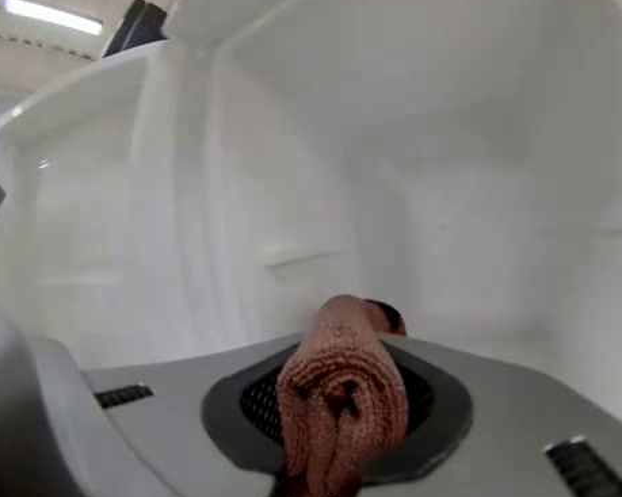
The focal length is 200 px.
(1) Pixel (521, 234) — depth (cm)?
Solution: The camera is 14.0 cm from pixel (521, 234).
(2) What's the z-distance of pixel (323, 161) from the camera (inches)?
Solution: Depth: 7.6 in.
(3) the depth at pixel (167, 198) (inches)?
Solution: Around 4.2 in.
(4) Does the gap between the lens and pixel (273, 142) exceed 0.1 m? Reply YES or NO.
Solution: YES
